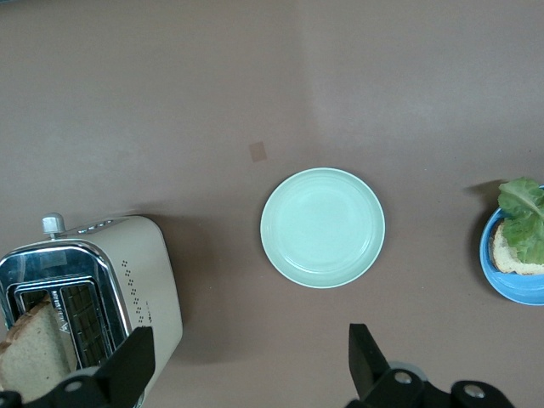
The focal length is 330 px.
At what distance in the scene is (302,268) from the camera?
1.823 feet

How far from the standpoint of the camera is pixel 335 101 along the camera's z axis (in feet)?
1.699

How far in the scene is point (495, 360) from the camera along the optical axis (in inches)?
22.78

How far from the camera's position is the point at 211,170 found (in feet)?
1.791

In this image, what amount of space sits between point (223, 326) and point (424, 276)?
0.362m

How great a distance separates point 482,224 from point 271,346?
418mm

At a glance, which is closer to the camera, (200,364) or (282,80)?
(282,80)

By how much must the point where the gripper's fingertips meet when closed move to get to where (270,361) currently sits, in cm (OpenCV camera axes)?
(0.3, 22.0, 43.6)

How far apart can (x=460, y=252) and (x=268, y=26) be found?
48.1 centimetres

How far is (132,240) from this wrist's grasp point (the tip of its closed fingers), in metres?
0.356

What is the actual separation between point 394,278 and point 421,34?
390 millimetres

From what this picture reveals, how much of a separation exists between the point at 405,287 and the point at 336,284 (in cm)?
12.3

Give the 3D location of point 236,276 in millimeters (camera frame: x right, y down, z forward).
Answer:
(-66, 120, 575)

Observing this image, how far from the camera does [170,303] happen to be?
0.530 meters

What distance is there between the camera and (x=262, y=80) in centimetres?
51.8

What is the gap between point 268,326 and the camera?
58.9 cm

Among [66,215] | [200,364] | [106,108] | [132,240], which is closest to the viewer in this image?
[132,240]

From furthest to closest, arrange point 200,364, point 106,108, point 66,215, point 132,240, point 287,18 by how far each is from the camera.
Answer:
point 200,364 > point 66,215 > point 106,108 > point 287,18 > point 132,240

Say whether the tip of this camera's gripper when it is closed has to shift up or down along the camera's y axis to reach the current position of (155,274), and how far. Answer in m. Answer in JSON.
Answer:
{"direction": "down", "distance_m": 0.038}

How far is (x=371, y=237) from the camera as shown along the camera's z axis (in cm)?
53.8

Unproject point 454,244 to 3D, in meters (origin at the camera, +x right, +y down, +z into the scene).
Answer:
(0.300, 0.061, 0.547)

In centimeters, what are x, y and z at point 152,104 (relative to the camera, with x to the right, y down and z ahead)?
(-19.8, -16.7, 53.2)

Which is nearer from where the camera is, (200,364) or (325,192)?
(325,192)

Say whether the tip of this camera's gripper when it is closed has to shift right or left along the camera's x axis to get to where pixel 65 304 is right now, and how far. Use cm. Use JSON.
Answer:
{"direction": "left", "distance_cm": 24.6}

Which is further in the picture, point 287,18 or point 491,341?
point 491,341

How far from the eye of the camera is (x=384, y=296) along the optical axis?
568mm

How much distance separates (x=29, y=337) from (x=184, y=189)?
0.935ft
